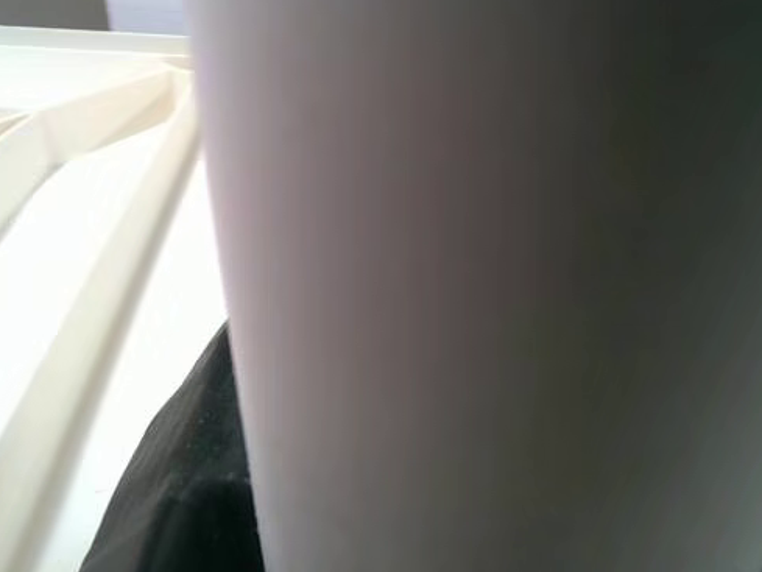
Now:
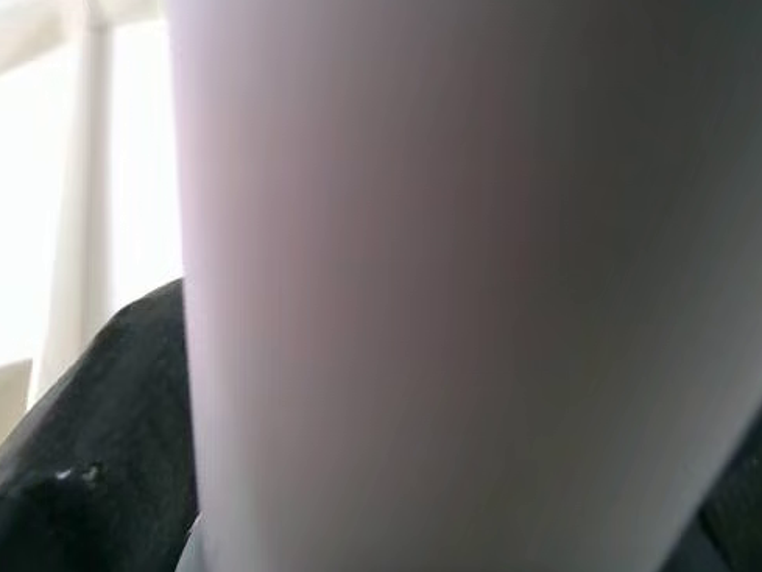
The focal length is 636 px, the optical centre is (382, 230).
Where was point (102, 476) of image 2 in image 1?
moved
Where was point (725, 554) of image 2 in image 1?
out of view
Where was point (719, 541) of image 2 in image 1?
out of view
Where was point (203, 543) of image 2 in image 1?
out of view
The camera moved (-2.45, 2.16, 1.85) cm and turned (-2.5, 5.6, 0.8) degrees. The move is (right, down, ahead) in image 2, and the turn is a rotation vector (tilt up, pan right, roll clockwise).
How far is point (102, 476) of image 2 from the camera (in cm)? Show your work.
Match in image 1: it moved, so can't triangulate
Depth by eye: about 5.5 cm
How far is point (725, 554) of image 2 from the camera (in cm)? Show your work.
Match in image 1: out of view, so can't triangulate
Depth by eye: about 6.2 cm
